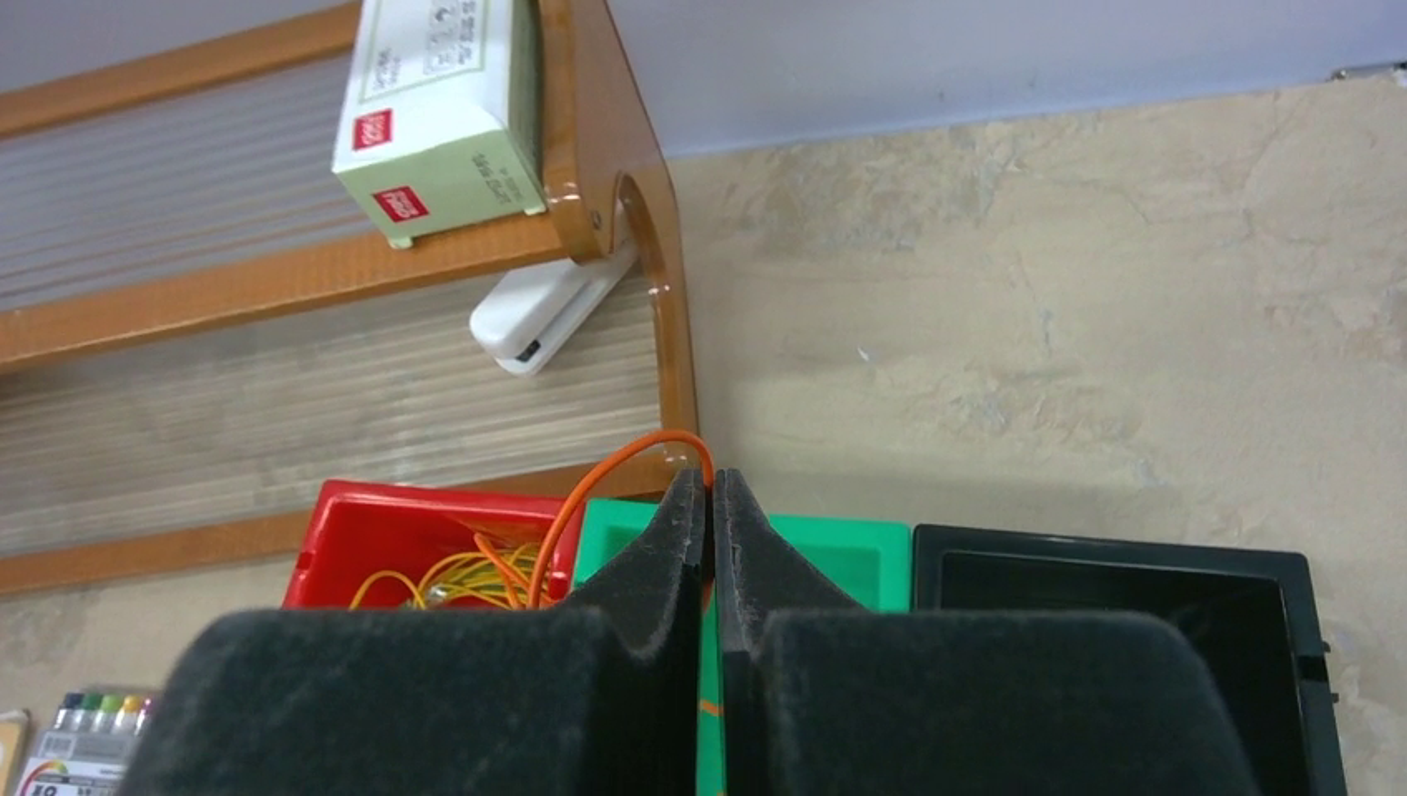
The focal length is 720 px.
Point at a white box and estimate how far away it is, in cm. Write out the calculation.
Location: (437, 131)
Endpoints: (339, 124), (538, 116)
Size in pixels = sqrt((538 - 339)**2 + (124 - 116)**2) = 199 px
Physical size ~ 6.0 cm
Depth = focal length * physical size / size in pixels = 720 * 6.0 / 199 = 21.7 cm
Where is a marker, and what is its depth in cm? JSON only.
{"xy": [70, 703], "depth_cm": 36.3}
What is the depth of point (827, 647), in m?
0.033
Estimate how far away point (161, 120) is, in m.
0.312
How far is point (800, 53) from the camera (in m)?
0.384
